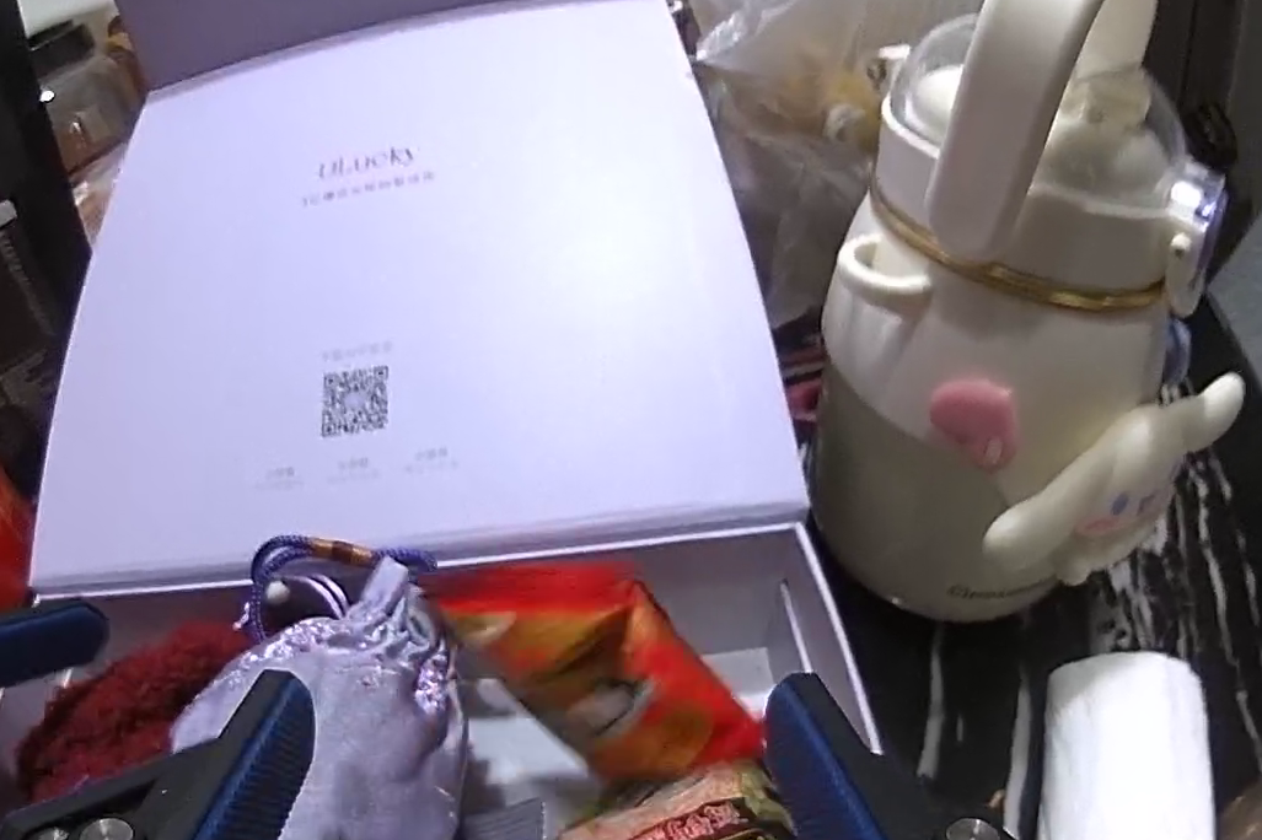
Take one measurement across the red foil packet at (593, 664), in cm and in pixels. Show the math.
Physical span ≈ 3.4 cm
Endpoints: (540, 718), (656, 603)
Span in the image = √((656 − 540)² + (718 − 603)²) = 163 px
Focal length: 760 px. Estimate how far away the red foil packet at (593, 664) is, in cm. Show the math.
Distance from the camera = focal length × physical span / span in the image = 760 × 3.4 / 163 = 15.9 cm
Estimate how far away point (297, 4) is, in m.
0.250
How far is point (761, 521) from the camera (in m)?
0.175
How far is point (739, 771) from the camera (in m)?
0.143
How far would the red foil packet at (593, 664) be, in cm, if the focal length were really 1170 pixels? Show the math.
Distance from the camera = focal length × physical span / span in the image = 1170 × 3.4 / 163 = 24.4 cm
